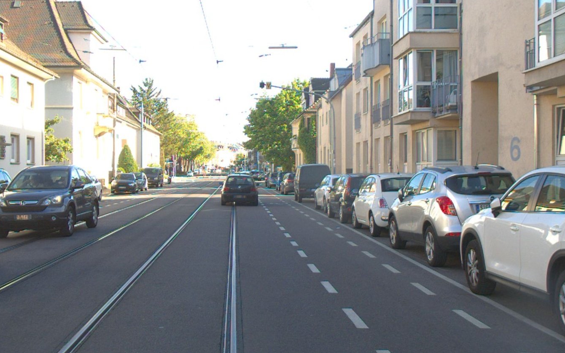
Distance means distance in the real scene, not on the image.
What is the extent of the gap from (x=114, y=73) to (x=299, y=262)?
2190 inches

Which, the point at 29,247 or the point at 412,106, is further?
the point at 412,106

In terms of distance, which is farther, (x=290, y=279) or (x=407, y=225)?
(x=407, y=225)

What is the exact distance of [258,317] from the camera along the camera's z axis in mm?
7257

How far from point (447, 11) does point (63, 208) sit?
16103mm

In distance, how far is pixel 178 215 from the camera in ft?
76.6

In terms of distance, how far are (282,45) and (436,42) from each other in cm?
1555

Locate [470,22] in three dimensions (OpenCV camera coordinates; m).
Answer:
(5.74, -4.51, 21.08)

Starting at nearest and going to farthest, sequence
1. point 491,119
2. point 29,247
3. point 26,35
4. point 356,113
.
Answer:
point 29,247, point 491,119, point 356,113, point 26,35

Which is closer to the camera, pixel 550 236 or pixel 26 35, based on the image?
pixel 550 236

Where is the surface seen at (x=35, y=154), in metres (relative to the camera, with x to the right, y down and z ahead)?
(-13.95, -1.17, 37.82)

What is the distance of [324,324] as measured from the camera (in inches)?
273

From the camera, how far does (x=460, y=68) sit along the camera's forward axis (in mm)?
25072

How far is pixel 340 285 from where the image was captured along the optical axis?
31.1ft

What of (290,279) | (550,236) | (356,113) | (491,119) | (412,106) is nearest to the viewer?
(550,236)

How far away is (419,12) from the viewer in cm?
2501

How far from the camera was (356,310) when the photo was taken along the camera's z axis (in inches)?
304

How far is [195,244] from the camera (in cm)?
1413

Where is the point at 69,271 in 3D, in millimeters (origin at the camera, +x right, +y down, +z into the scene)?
(-3219, 1362, 10153)

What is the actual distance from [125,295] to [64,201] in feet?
26.1

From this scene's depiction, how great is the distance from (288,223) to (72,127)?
3109 centimetres

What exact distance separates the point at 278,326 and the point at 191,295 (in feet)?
5.57

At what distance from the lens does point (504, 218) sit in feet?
27.4
